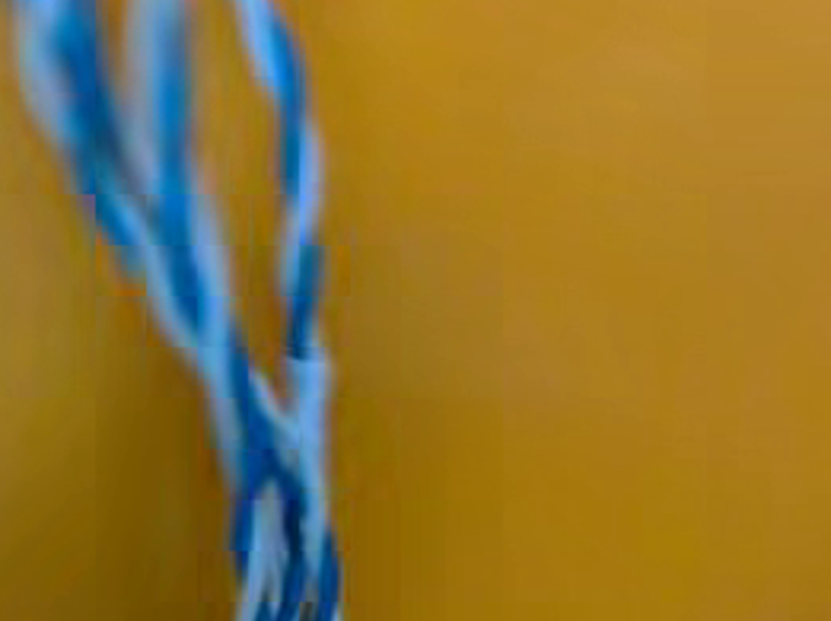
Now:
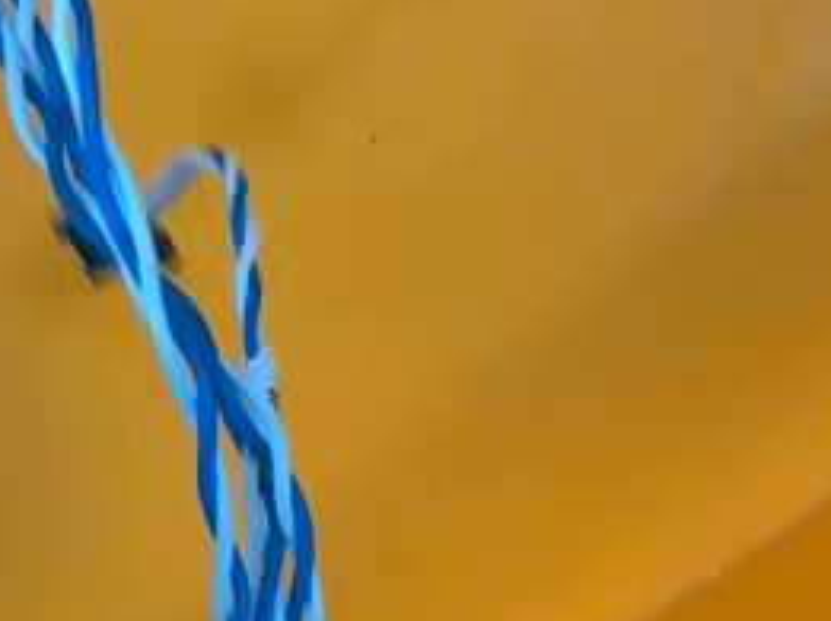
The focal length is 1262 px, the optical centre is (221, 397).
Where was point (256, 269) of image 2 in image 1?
moved
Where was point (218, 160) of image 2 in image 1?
moved
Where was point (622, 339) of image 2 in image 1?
out of view
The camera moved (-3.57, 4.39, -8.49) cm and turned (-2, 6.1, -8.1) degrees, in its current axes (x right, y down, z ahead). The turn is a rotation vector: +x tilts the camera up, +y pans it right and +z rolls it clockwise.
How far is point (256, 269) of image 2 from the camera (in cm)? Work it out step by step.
In image 1: it moved, so can't triangulate
Depth ≈ 17.4 cm
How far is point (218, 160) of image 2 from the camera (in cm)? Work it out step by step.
In image 1: it moved, so can't triangulate
Depth ≈ 16.8 cm
